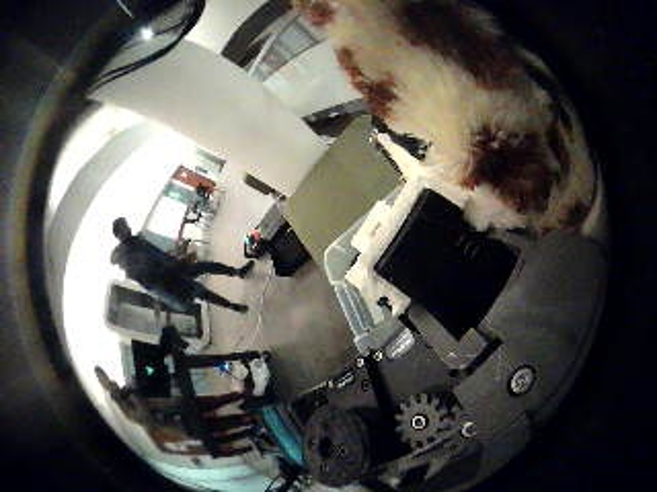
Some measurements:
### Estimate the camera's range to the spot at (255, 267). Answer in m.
1.991 metres.

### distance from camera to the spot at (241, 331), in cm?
177.0 centimetres.

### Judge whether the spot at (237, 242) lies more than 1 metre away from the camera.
Yes.

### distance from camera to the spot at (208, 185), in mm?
5079 millimetres.

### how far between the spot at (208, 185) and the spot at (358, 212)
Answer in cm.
697.5 centimetres.

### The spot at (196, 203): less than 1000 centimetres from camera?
Yes.

